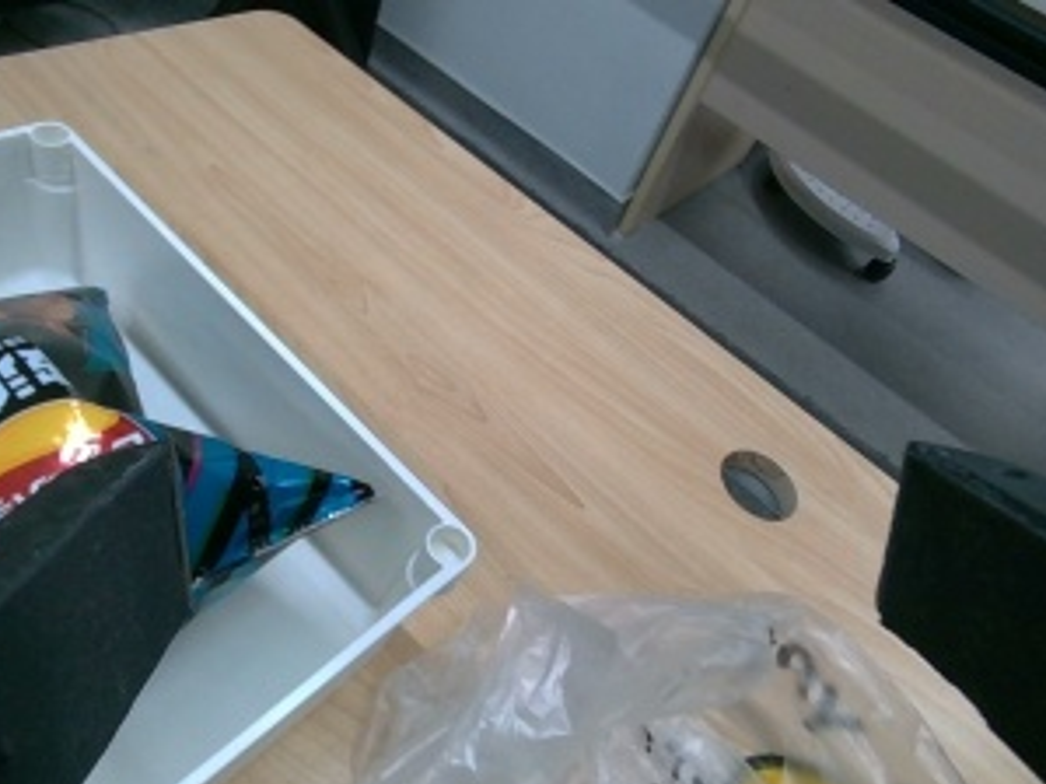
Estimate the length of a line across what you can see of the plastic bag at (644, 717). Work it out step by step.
Physical size ≈ 21.0 cm
Opposite edges: (376, 717), (918, 717)
Size in pixels = 918 - 376 = 542 px
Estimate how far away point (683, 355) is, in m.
0.500
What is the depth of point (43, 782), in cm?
6.5
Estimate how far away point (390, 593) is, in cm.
32.1
